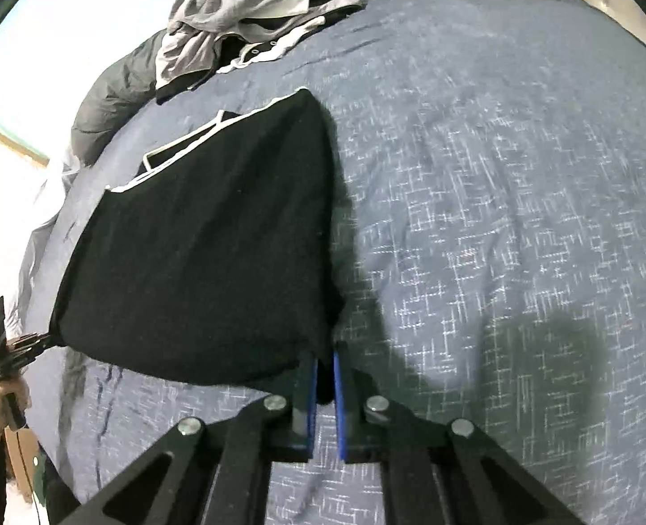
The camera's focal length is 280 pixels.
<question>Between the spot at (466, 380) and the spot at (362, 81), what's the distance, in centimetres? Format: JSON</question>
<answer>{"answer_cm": 29.5}</answer>
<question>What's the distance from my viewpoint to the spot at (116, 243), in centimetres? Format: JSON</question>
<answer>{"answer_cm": 29.6}</answer>
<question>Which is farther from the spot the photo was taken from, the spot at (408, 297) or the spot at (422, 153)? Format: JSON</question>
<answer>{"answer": "spot at (422, 153)"}</answer>
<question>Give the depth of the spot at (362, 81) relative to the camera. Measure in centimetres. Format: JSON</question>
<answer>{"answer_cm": 25.4}</answer>
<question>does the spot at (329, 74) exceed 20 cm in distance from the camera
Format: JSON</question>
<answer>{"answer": true}</answer>
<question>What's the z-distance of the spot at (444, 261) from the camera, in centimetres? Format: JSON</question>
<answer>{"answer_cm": 15.2}</answer>
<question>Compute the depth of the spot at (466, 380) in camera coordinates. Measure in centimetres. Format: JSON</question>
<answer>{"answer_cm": 11.9}</answer>
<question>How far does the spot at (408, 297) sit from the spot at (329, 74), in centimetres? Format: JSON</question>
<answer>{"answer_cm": 29.2}</answer>
